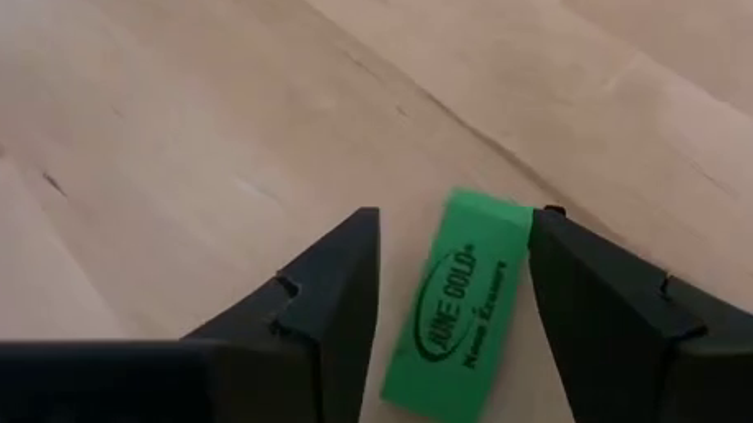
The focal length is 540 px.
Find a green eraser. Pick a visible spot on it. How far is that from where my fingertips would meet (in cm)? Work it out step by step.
Where the fingertips would meet: at (462, 227), depth ~ 10.9 cm
Green eraser: at (458, 302), depth ~ 10.8 cm
Ahead = object depth - fingertip depth = 10.8 - 10.9 = -0.1 cm
Right of the fingertips ~ -0.1 cm
Down from the fingertips ~ 1.5 cm
Distance = sqrt(ahead**2 + right**2 + down**2) = sqrt((-0.1)**2 + (-0.1)**2 + 1.5**2) = 1.5 cm
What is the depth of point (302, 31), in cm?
15.9
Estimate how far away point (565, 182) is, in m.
0.126
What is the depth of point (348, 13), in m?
0.160
